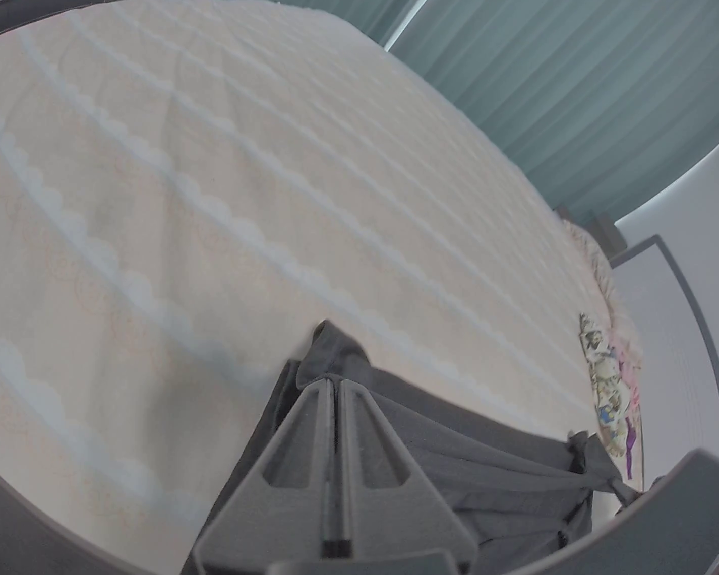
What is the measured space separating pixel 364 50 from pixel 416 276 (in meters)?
0.773

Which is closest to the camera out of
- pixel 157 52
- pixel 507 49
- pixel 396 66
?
pixel 157 52

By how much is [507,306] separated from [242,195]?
0.357 m

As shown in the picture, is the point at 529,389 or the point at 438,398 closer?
the point at 438,398

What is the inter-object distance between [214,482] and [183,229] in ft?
0.480

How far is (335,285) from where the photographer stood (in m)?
0.197

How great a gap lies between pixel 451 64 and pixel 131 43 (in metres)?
1.383

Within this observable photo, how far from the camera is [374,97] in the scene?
424mm

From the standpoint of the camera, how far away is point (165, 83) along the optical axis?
6.57 inches

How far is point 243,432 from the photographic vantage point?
123 mm

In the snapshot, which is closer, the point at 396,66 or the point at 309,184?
the point at 309,184

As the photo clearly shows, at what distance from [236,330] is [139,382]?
0.060 m

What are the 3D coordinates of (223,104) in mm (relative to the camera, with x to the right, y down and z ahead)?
(-135, -181, 201)

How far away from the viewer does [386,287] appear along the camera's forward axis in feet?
0.746

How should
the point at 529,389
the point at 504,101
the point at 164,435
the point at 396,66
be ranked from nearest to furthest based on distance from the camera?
the point at 164,435
the point at 529,389
the point at 396,66
the point at 504,101

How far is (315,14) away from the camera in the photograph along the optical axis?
1.917 ft

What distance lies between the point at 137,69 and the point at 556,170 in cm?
185.3

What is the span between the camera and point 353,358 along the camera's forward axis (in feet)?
0.550

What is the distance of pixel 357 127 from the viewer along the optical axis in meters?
0.325

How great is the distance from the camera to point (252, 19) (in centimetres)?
33.0

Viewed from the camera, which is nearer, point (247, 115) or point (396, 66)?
point (247, 115)

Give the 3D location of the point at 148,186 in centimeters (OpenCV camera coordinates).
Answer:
(-14.2, -6.4, 13.4)

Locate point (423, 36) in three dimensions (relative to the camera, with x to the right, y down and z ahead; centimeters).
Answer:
(34.9, -119.2, 91.0)
